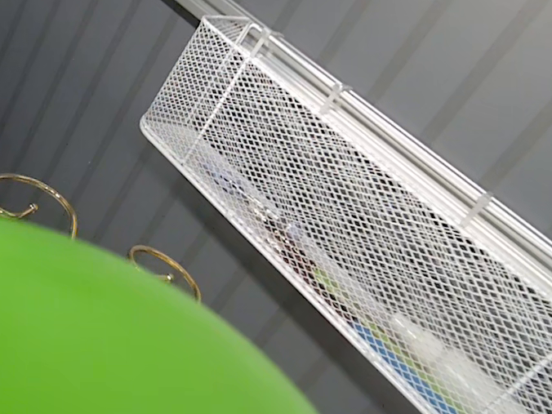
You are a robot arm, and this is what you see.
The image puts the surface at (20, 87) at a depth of 70.0 cm.
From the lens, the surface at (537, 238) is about 48.4 cm away.
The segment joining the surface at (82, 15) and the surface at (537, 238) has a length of 52.5 cm.
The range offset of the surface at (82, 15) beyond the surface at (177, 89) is 19.0 cm.
